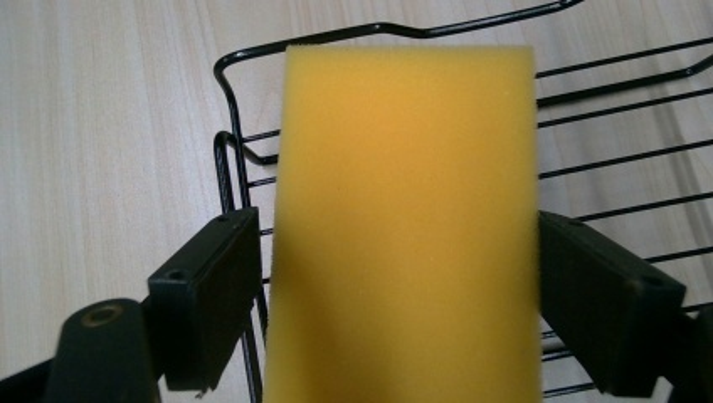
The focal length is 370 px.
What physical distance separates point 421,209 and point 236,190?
103 mm

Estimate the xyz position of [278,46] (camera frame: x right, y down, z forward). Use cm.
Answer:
(-2.5, -5.0, 11.8)

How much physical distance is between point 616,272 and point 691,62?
15.8 centimetres

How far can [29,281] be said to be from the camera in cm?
17.1

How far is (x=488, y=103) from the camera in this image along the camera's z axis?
3.90 inches

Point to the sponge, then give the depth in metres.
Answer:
(407,209), 0.097 metres

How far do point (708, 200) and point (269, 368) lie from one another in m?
0.186

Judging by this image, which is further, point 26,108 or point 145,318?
point 26,108

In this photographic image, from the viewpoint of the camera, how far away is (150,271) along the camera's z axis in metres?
0.167

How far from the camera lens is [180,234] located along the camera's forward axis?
168mm

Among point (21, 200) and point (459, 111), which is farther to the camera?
point (21, 200)

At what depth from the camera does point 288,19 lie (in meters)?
0.177

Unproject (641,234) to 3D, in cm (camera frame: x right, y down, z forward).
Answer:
(12.0, 1.4, 15.3)

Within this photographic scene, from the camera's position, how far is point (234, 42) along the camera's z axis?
0.178m

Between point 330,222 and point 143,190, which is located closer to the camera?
point 330,222

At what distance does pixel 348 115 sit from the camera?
100 millimetres

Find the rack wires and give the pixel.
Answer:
(379, 26)

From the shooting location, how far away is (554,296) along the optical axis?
3.15 inches

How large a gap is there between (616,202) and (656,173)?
0.070 feet
